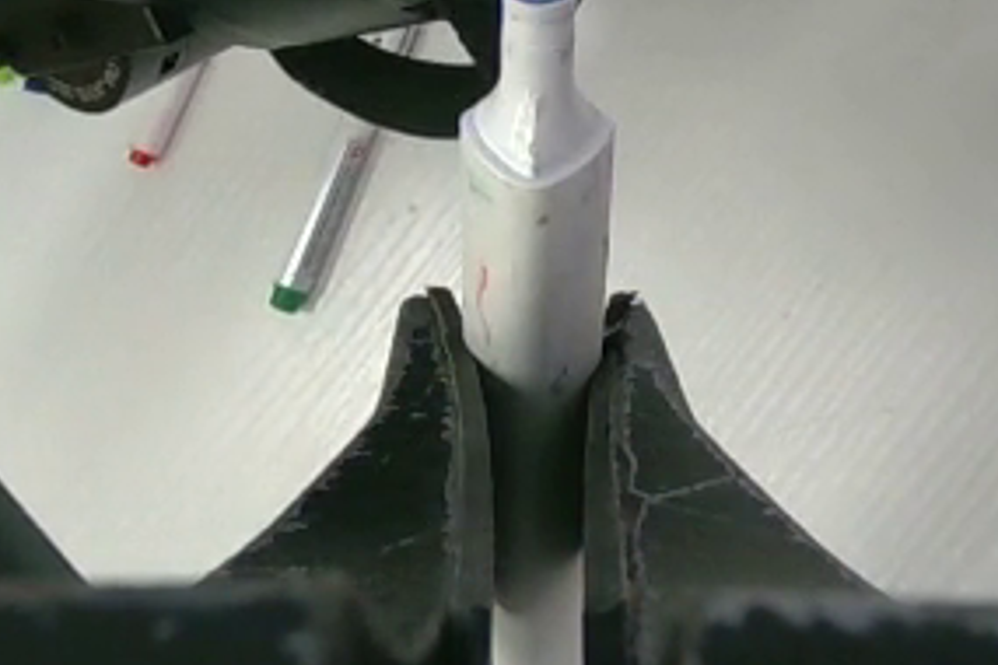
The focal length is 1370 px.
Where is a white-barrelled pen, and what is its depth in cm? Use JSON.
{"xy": [534, 145], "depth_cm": 10.8}
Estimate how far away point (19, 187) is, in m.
0.447
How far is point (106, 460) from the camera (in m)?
0.426
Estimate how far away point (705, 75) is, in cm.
36.9
